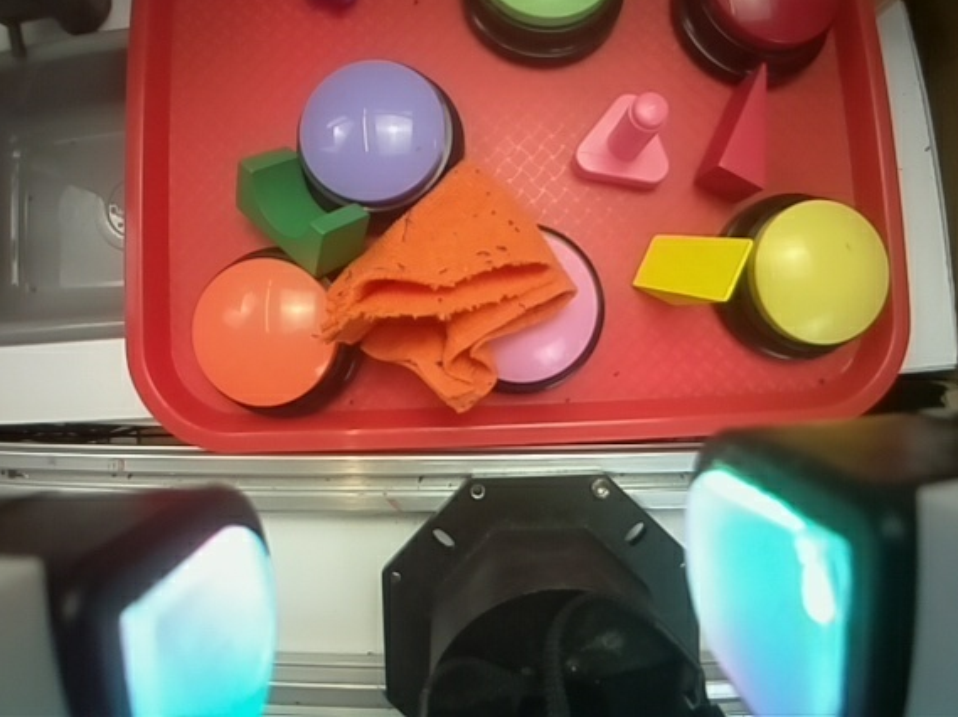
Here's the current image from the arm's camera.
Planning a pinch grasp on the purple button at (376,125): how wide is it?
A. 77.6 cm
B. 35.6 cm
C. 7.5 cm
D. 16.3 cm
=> C
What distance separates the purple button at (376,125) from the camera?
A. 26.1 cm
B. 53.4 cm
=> A
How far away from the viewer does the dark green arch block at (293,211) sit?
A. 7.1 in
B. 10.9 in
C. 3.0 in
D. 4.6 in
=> B
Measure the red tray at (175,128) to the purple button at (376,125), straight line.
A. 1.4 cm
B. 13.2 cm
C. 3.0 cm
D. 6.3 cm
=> B
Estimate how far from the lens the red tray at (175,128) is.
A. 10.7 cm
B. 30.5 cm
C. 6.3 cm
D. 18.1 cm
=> B
